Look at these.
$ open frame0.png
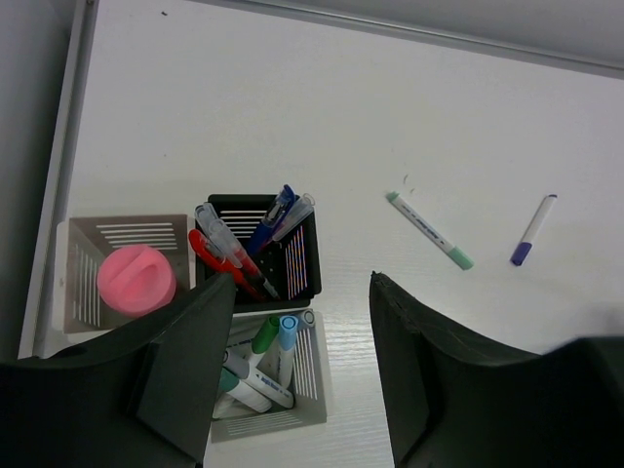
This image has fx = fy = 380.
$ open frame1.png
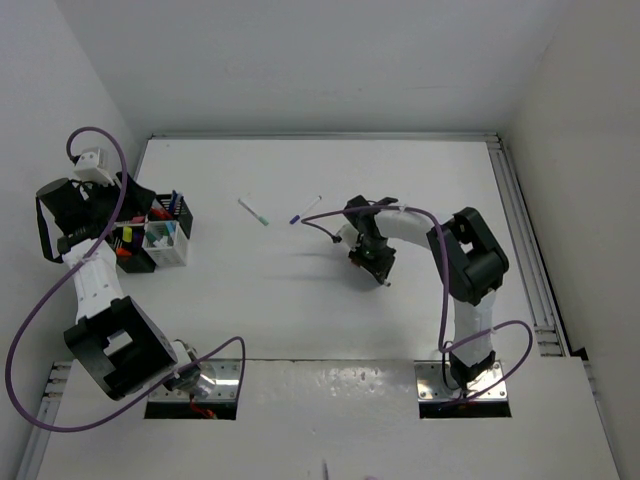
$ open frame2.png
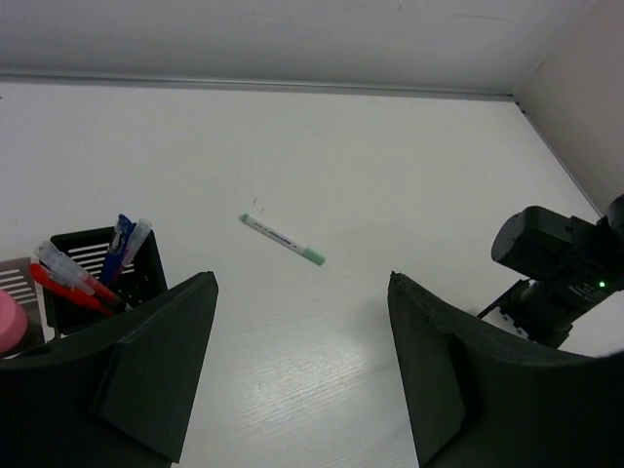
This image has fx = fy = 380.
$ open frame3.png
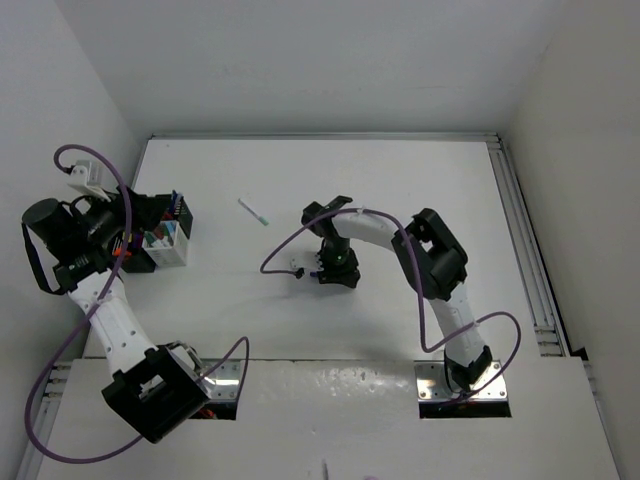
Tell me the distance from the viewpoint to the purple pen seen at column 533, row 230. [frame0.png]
The scene depth at the purple pen seen at column 533, row 230 is 47.7 cm.
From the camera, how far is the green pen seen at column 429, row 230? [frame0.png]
From the lens, the green pen seen at column 429, row 230 is about 43.1 cm away.
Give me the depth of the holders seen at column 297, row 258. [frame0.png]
As far as I can tell, the holders seen at column 297, row 258 are 31.3 cm from the camera.
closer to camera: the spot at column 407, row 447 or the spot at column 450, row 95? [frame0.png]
Between the spot at column 407, row 447 and the spot at column 450, row 95, the lens is nearest to the spot at column 407, row 447.
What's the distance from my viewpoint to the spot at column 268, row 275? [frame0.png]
The distance between the lens and the spot at column 268, row 275 is 36.8 cm.
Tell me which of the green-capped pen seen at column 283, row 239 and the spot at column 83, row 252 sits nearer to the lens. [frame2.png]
From the camera's viewpoint, the closer of the green-capped pen seen at column 283, row 239 and the spot at column 83, row 252 is the spot at column 83, row 252.
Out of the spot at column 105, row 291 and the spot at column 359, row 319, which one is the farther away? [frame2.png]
Of the spot at column 105, row 291 and the spot at column 359, row 319, the more remote from the camera is the spot at column 359, row 319.
